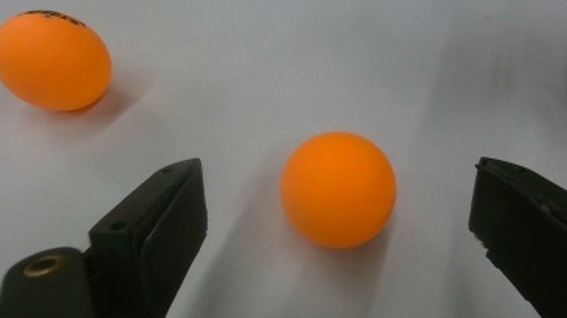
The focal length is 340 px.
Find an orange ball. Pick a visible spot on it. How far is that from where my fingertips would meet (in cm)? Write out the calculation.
Where the fingertips would meet: at (332, 177), depth ≈ 11.4 cm
Orange ball: at (338, 185), depth ≈ 10.1 cm
Forward = object depth - fingertip depth = 10.1 - 11.4 = -1.3 cm
Right of the fingertips ≈ 0.1 cm
Down from the fingertips ≈ 0.2 cm
Total distance = sqrt(forward^2 + right^2 + down^2) = sqrt((-1.3)^2 + 0.1^2 + 0.2^2) = 1.3 cm
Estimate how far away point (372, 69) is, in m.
0.199
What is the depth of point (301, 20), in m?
0.220
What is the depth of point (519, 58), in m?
0.227
